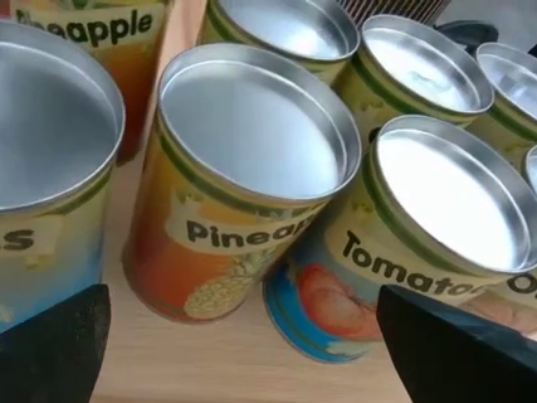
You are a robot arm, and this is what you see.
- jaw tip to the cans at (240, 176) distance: 3.3 cm
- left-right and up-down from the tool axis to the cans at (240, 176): left by 0.3 cm; up by 3.0 cm
